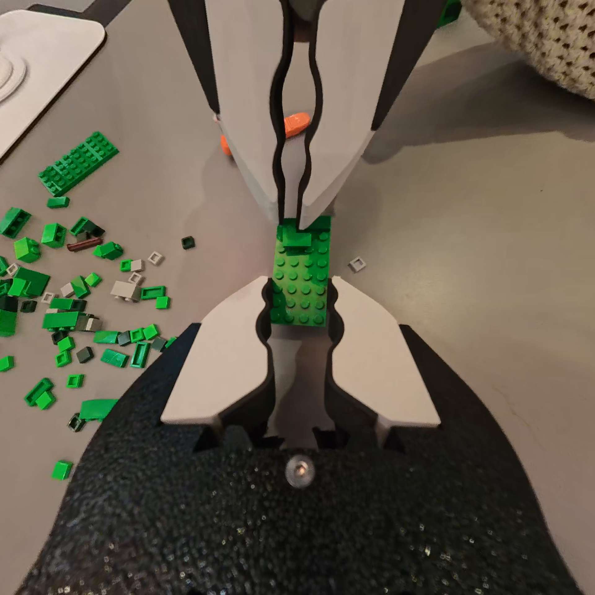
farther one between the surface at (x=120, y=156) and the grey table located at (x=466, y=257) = the surface at (x=120, y=156)
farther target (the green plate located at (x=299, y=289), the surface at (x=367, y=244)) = the surface at (x=367, y=244)
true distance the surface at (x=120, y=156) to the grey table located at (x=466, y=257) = 0.282 m
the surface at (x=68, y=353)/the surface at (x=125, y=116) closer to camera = the surface at (x=68, y=353)
